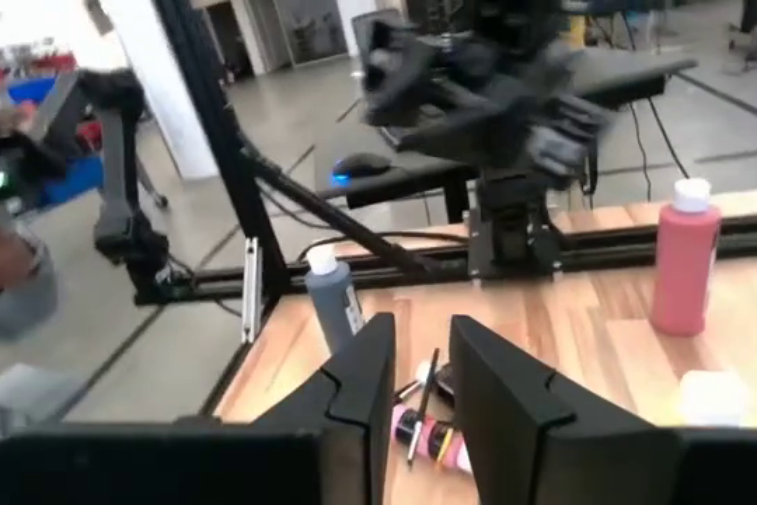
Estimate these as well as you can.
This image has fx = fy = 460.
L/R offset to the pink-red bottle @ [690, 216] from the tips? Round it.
Approximately 28 cm right.

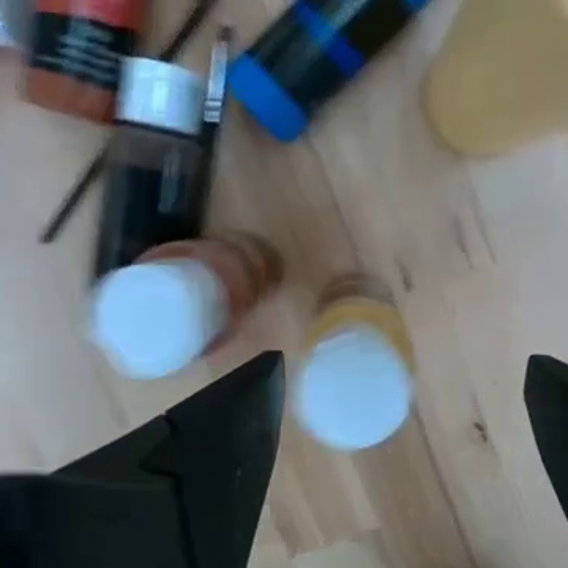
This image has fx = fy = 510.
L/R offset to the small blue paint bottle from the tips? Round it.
Approximately 2 cm left.

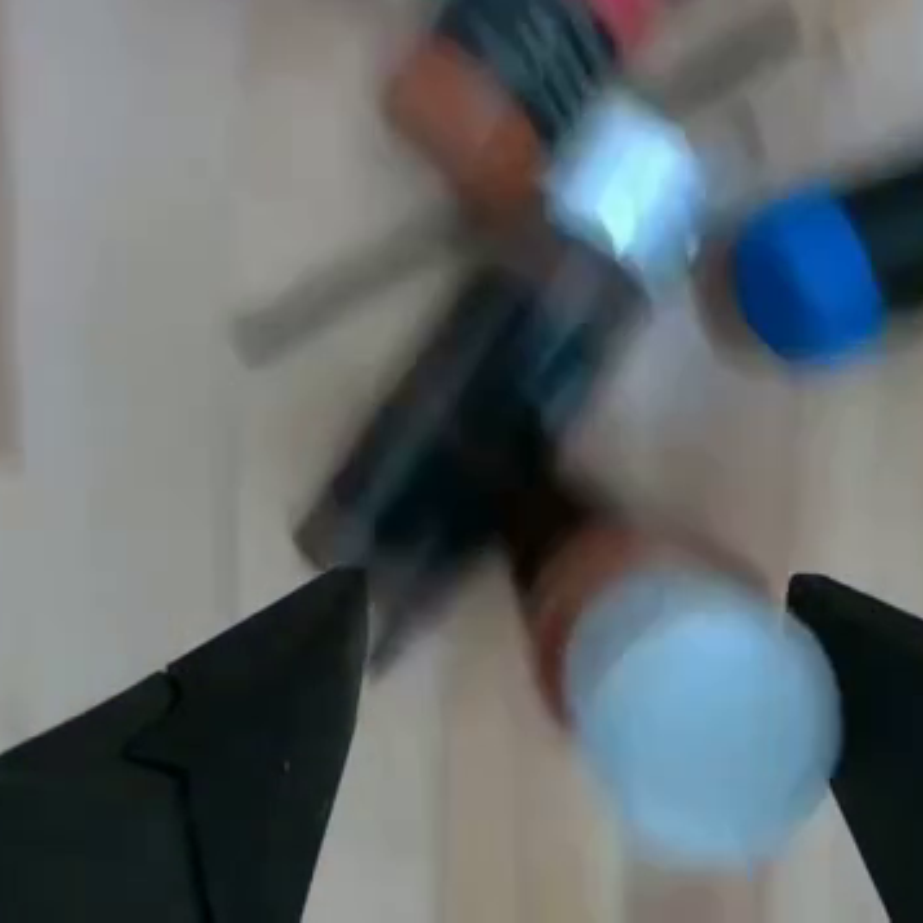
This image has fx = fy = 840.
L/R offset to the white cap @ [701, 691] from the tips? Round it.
Approximately 1 cm right.

